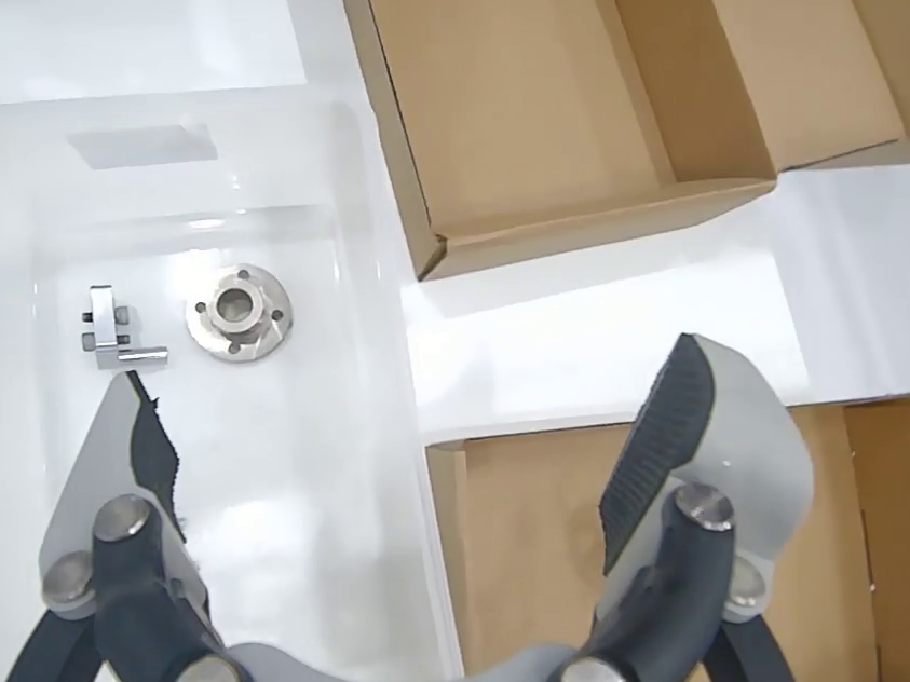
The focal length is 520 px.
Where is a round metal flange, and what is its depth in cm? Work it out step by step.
Location: (246, 317)
Opposite edges: (204, 347), (281, 283)
Apparent size = sqrt((281 - 204)^2 + (347 - 283)^2) = 100 px
Actual size ≈ 5.4 cm
Distance from the camera = focal length * actual size / apparent size = 520 * 5.4 / 100 = 28.1 cm
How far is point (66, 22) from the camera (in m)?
0.299
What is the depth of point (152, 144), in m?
0.242
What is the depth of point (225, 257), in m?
0.296
